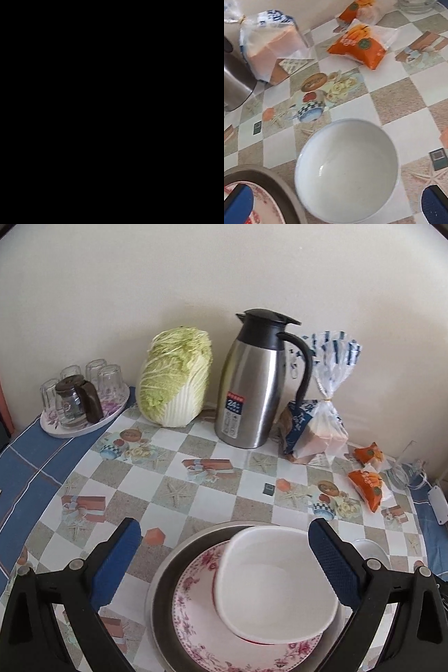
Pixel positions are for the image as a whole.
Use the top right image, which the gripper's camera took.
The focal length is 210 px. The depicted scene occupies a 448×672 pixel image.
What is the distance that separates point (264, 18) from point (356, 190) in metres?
0.33

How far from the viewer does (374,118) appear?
28.1 centimetres

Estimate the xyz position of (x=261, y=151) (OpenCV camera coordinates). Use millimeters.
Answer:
(-128, 68, 336)

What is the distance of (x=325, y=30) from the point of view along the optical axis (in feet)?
1.48

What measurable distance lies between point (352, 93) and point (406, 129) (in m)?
0.11

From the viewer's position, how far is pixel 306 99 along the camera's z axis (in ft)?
1.16

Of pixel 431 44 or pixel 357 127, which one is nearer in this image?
pixel 357 127

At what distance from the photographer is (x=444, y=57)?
28.5 centimetres

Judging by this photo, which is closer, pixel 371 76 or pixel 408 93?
pixel 408 93

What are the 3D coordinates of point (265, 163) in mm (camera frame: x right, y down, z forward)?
(-116, 84, 319)

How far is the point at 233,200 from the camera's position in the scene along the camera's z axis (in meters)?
0.09

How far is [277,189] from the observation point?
0.725 feet

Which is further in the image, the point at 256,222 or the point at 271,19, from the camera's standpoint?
the point at 271,19

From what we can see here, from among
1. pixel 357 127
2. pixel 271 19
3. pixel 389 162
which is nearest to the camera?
pixel 389 162

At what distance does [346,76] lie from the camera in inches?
13.56

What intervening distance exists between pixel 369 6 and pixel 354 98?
0.20m

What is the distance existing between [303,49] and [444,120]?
0.902 feet

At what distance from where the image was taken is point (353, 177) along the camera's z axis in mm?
234

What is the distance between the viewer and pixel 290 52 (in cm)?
36.1

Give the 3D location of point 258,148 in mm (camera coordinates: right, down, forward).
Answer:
(-137, 64, 343)

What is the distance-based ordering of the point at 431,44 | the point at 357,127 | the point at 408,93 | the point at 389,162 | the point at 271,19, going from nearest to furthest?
the point at 389,162
the point at 357,127
the point at 408,93
the point at 431,44
the point at 271,19

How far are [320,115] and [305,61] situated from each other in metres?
0.14

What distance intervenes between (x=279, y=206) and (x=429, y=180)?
0.17 m
